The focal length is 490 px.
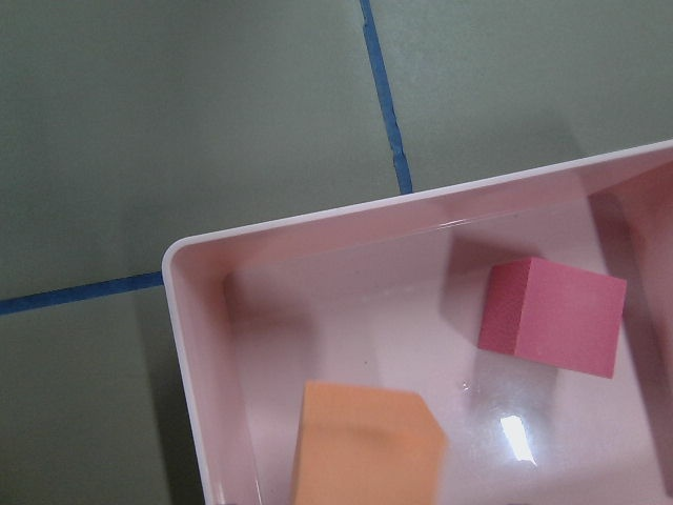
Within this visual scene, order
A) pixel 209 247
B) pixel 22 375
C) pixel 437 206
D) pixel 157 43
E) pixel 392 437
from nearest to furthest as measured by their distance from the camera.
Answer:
pixel 392 437
pixel 209 247
pixel 437 206
pixel 22 375
pixel 157 43

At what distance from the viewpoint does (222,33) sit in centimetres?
36.8

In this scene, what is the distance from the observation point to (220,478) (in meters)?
0.25

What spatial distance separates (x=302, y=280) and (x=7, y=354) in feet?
0.68

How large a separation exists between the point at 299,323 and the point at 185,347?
114 millimetres

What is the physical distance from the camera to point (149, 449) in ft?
1.09

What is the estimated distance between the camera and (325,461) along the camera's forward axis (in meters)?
0.18

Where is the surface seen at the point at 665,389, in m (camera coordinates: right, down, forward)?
(0.240, 0.098, 0.356)

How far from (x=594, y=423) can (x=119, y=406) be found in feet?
1.10

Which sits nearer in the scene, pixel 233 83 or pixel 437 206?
pixel 437 206

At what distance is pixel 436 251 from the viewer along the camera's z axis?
14.02 inches

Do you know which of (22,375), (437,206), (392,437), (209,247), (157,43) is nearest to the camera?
(392,437)

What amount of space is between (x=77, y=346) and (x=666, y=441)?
0.42 meters

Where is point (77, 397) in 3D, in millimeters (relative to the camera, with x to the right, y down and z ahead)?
(-177, 97, 333)

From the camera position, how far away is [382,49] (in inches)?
14.73

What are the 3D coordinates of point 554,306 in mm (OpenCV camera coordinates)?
(132, 31, 296)

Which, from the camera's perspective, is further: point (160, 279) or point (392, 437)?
point (160, 279)

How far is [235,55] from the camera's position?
36.6cm

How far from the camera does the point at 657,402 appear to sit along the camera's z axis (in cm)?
35.5

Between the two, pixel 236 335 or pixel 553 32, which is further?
pixel 553 32

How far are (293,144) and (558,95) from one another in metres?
0.21

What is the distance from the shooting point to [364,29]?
1.230 ft

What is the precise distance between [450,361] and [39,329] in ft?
0.94
